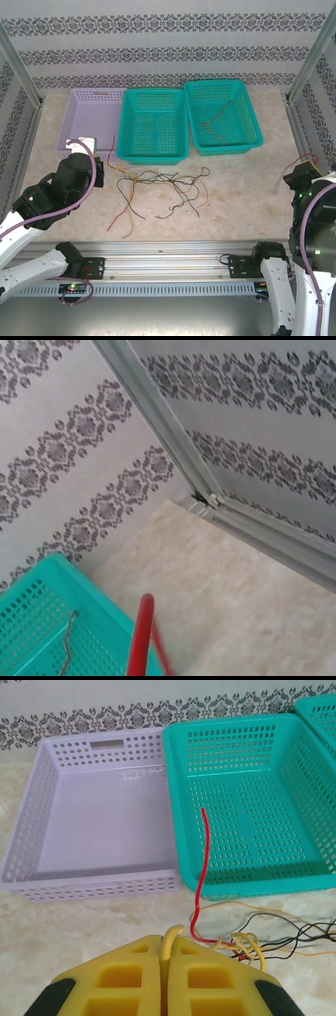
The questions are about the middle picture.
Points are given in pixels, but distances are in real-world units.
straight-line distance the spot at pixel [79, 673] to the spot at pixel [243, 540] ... 299 millimetres.
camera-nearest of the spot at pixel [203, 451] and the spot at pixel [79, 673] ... The spot at pixel [79, 673].
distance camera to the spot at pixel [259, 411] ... 495 millimetres.
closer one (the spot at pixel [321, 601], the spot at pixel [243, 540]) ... The spot at pixel [321, 601].
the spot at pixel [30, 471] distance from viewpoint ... 651 millimetres.
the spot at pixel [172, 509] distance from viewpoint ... 759 millimetres.
